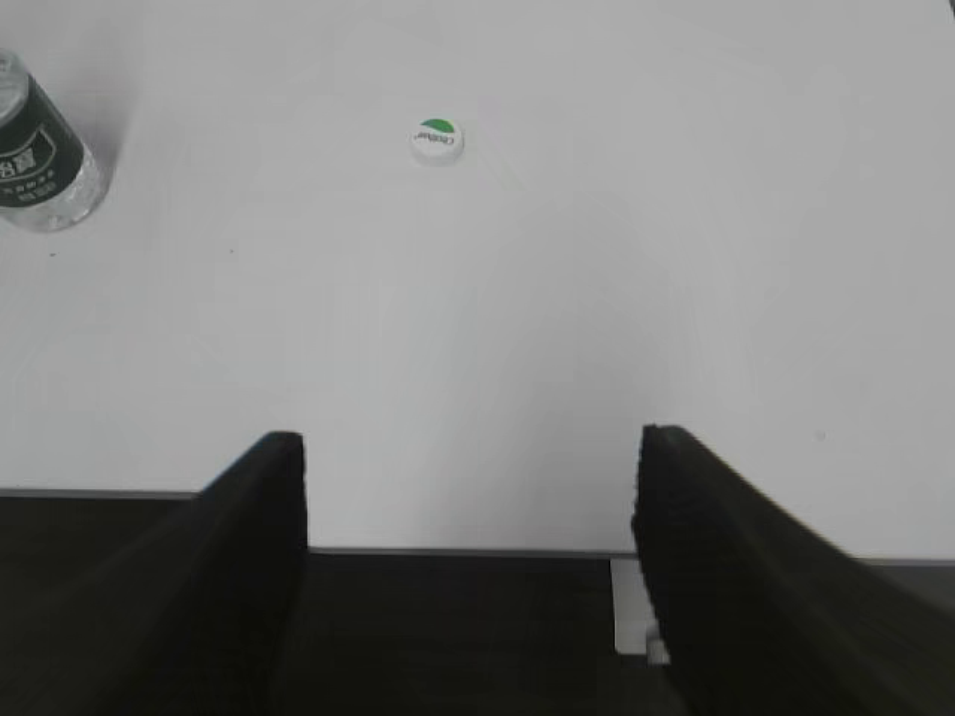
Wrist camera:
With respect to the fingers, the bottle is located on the left.
